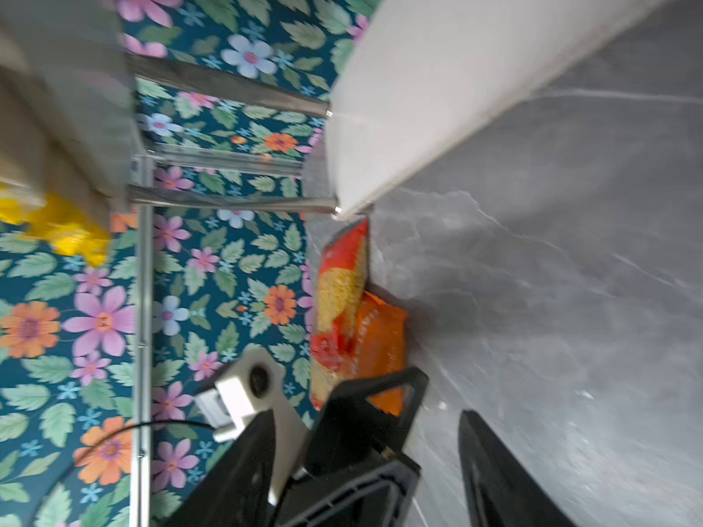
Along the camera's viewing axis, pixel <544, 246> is 25 cm out.
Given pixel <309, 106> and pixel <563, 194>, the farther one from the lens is pixel <309, 106>.
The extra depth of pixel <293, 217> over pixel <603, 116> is 72 cm.
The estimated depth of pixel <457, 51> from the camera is 25 cm.
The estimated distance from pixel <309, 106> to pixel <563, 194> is 39 cm.
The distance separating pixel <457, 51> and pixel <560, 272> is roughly 19 cm.
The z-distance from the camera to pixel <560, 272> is 24 cm.
